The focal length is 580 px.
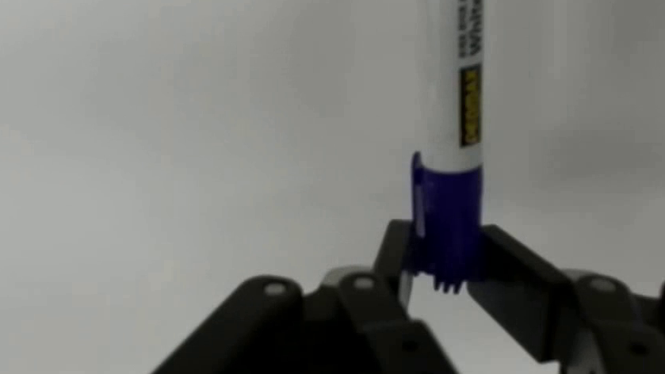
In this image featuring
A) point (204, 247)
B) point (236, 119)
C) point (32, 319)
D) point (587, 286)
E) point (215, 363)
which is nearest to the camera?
point (215, 363)

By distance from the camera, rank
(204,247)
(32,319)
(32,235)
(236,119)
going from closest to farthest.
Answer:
1. (236,119)
2. (204,247)
3. (32,235)
4. (32,319)

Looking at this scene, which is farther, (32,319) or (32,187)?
(32,319)

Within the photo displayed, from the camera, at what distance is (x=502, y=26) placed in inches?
7.35

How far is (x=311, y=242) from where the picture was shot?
255 millimetres

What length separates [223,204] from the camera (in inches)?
9.98

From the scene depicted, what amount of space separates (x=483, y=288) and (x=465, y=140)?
0.138 ft

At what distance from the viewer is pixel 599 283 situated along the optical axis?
0.123 m

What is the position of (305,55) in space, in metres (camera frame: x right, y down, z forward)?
(-0.010, -0.047, 0.206)

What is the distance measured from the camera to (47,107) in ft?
0.797

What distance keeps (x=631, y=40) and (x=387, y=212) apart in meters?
0.107

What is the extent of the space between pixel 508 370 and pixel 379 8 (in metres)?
0.176

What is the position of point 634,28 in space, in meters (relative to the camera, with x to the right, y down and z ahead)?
(0.094, -0.049, 0.179)

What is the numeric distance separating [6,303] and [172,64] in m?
0.197

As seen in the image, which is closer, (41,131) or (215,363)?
(215,363)

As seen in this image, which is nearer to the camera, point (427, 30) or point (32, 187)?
point (427, 30)

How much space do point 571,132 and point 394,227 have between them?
0.083m

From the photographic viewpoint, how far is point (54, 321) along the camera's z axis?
0.327m

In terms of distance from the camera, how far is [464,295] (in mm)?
248

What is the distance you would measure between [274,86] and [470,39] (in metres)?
0.101

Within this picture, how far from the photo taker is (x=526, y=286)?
13.1 cm

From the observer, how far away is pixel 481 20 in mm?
130

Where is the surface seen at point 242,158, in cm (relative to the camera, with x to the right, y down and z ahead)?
(-3.7, -1.1, 23.7)
